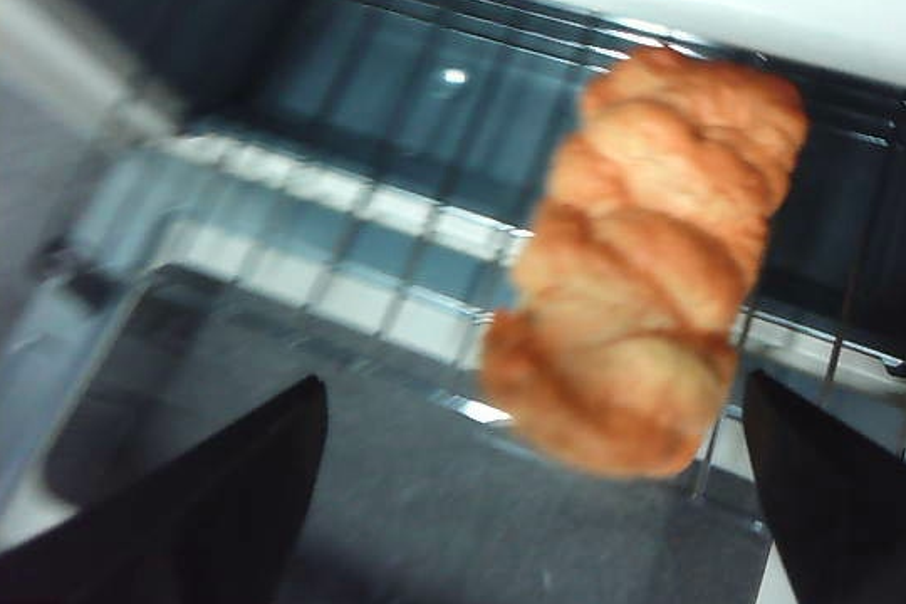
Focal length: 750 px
(1) Is the gripper pointing at the lumpy golden-orange elongated bread loaf @ (611, 366) tightly enough, meaning within 0.9 cm? (yes/no)
Solution: no
